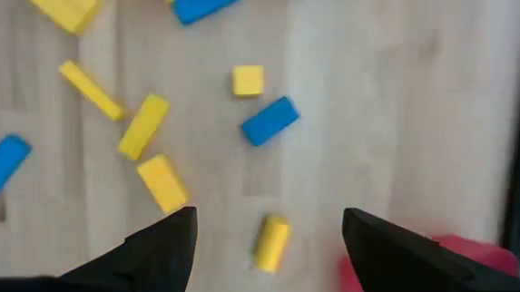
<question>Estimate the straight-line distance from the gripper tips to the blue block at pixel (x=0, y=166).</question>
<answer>359mm.</answer>
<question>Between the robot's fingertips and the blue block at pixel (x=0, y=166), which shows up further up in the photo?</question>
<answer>The blue block at pixel (x=0, y=166).</answer>
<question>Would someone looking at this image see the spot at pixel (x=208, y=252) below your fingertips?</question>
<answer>Yes.</answer>
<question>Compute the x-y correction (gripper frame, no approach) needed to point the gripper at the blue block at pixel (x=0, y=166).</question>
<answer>Left 286mm; down 61mm.</answer>
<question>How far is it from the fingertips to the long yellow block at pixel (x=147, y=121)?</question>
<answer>259mm.</answer>
